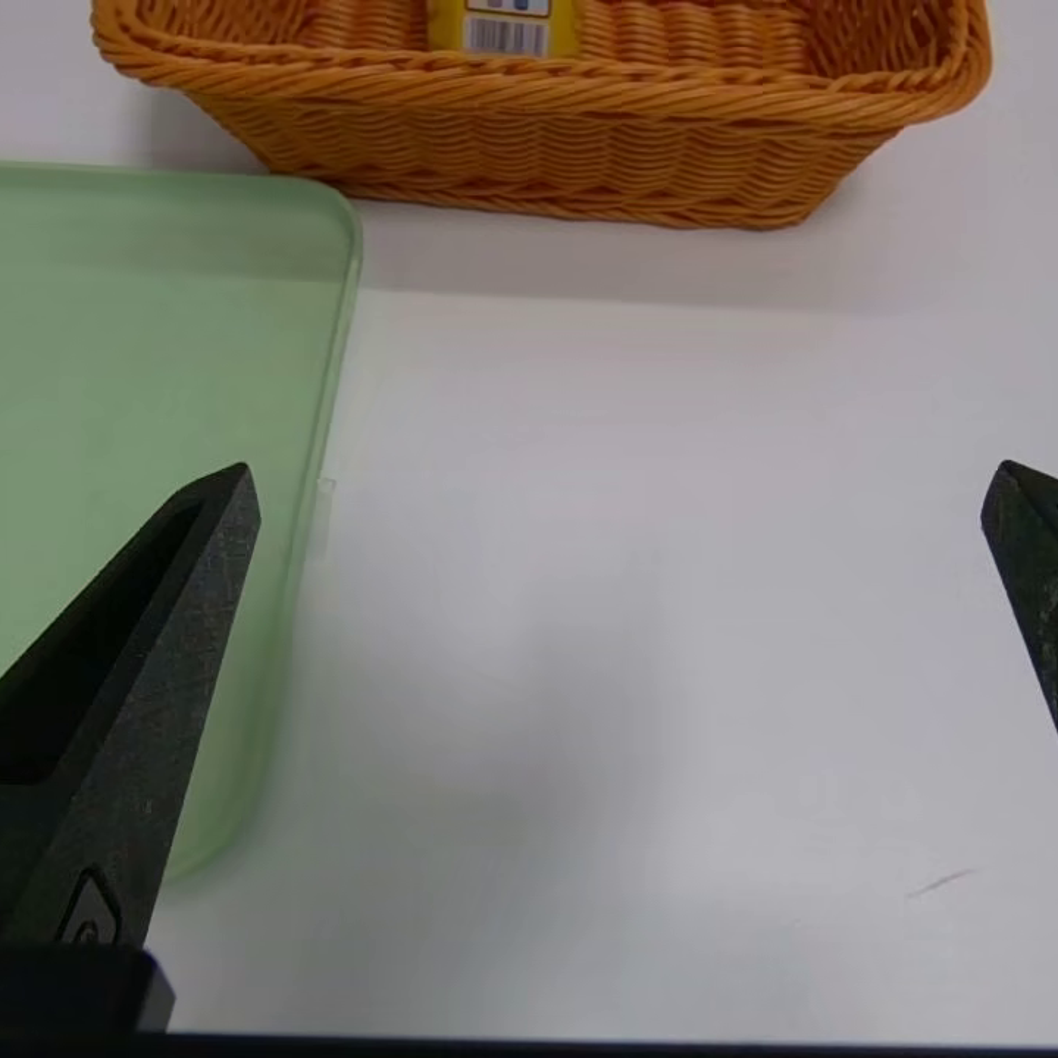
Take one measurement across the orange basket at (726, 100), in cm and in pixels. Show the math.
Actual size: about 24.4 cm
Edges: (210, 114), (944, 114)
Size in the image = 944 - 210 = 734 px
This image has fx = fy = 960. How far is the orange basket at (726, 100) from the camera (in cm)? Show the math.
Distance from the camera = focal length * actual size / size in the image = 960 * 24.4 / 734 = 31.9 cm
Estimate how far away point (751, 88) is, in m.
0.294
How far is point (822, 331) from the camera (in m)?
0.365
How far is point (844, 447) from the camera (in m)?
0.340
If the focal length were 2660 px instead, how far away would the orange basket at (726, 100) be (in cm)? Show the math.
Distance from the camera = focal length * actual size / size in the image = 2660 * 24.4 / 734 = 88.4 cm
